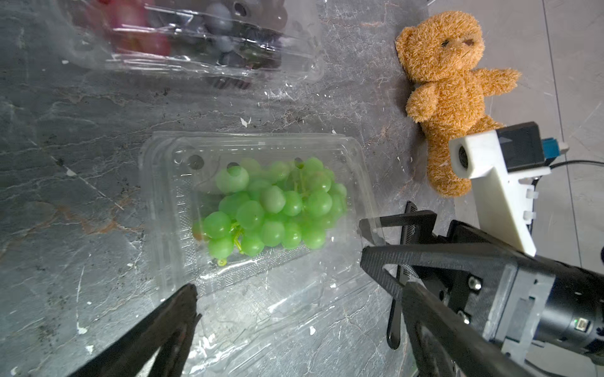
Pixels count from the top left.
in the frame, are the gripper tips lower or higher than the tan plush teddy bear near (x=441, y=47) lower
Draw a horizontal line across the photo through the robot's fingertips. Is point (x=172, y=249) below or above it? above
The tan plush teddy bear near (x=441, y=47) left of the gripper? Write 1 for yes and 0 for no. 0
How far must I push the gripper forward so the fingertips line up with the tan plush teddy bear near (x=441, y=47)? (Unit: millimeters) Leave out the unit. 347
